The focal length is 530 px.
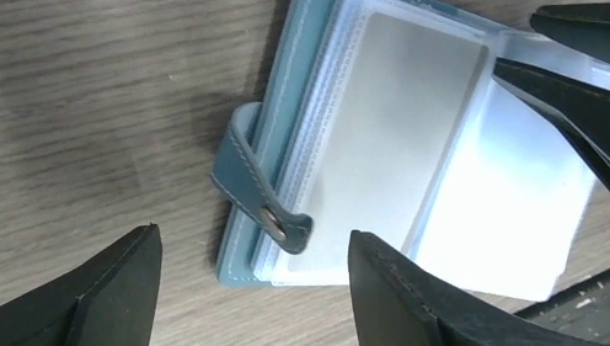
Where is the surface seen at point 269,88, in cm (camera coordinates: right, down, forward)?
(-1.1, -2.5, 15.8)

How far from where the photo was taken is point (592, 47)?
0.591 feet

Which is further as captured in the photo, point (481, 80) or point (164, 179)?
point (481, 80)

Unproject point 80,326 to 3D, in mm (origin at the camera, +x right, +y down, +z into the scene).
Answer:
(-34, 24, 78)

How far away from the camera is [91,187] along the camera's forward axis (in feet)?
0.477

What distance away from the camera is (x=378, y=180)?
18.1cm

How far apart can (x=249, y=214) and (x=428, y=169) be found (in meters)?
0.071

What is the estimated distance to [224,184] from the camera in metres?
0.158

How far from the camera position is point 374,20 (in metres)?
0.158

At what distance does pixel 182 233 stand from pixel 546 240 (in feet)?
0.482

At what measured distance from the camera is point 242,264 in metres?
0.173

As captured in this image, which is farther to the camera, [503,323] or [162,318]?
[162,318]

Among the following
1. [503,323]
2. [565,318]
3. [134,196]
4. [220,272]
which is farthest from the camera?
[565,318]

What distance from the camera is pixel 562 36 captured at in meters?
0.185

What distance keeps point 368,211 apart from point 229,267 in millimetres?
51

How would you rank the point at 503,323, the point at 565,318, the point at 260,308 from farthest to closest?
the point at 565,318 → the point at 260,308 → the point at 503,323

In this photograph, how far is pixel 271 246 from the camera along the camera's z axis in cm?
17.1

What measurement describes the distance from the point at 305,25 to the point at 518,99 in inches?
3.19

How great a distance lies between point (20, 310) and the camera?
0.085 metres

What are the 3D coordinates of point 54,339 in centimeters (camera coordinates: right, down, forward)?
(-3.5, 2.3, 7.2)

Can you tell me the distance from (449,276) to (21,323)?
171 millimetres

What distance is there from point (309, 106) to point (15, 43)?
0.081 metres

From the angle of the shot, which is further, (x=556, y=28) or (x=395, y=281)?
(x=556, y=28)
